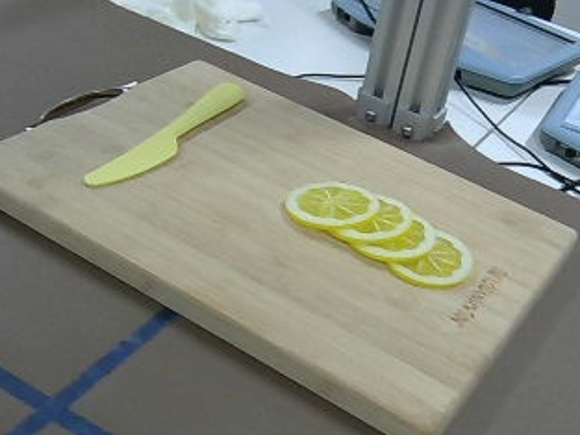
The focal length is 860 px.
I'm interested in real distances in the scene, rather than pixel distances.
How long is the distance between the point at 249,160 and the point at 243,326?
16.7 centimetres

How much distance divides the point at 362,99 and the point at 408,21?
0.244 feet

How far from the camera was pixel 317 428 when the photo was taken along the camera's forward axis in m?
0.416

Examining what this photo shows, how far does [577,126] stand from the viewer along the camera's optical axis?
933 millimetres

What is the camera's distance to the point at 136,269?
47.6 centimetres

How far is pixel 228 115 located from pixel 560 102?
1.619 ft

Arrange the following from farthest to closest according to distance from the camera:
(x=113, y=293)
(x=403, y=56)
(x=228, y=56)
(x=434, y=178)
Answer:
1. (x=228, y=56)
2. (x=403, y=56)
3. (x=434, y=178)
4. (x=113, y=293)

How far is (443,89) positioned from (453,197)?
4.18 inches

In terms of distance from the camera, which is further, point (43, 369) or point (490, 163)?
point (490, 163)

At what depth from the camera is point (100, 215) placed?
1.663ft

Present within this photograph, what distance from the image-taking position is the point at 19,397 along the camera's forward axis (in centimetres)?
40.7

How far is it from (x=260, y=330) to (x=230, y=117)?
227 millimetres

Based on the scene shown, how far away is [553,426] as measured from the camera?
1.446 ft

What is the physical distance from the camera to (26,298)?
464mm

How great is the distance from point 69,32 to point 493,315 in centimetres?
45.3

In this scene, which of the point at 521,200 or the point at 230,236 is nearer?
the point at 230,236

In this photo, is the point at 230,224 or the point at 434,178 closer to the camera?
the point at 230,224

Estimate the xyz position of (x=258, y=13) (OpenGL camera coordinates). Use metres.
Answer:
(-0.039, 0.258, -1.113)

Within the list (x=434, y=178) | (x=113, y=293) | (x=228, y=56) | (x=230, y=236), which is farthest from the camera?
(x=228, y=56)

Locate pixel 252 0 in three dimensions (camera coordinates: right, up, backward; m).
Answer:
(-0.046, 0.276, -1.120)

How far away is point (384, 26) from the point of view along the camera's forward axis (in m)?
0.647

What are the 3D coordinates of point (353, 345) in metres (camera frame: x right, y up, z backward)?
(0.033, -0.067, -0.445)

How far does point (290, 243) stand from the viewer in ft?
1.680
